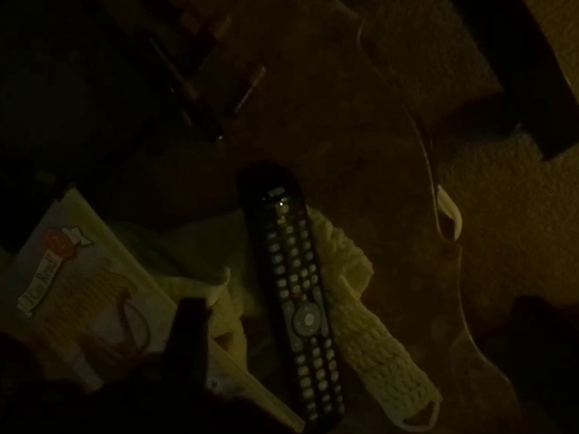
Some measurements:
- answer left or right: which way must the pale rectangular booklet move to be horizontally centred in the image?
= right
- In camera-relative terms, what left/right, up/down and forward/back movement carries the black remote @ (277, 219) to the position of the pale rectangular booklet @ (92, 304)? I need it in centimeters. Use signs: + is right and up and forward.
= [-13.4, -6.1, 2.2]
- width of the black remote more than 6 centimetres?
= no
